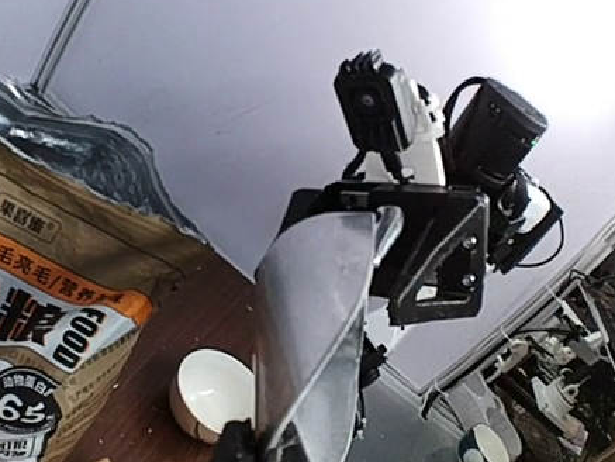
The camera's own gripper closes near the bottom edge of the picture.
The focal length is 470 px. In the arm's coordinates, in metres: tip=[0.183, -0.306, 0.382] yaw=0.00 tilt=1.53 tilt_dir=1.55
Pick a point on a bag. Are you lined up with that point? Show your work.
Bag: at (21, 252)
Where the gripper would land if lowered vertically: (259, 443)
Offset right in the picture: about -0.086 m
Offset up in the picture: about 0.147 m
Picture right, in the arm's axes = (cos(yaw), sin(yaw)) = (cos(0.00), sin(0.00)) = (1.000, 0.000)
Picture up, in the arm's axes = (-sin(yaw), cos(yaw)) = (0.000, 1.000)
Move = offset right * picture right + offset up * picture up = -0.086 * (1.000, 0.000) + 0.147 * (0.000, 1.000) = (-0.086, 0.147) m
Target = tip + move = (0.183, -0.306) + (-0.086, 0.147) = (0.097, -0.159) m
Distance to move = sqrt((-0.086)^2 + 0.147^2) = 0.170 m
Lined up (within 0.02 m)? 0.170 >= 0.02, so no
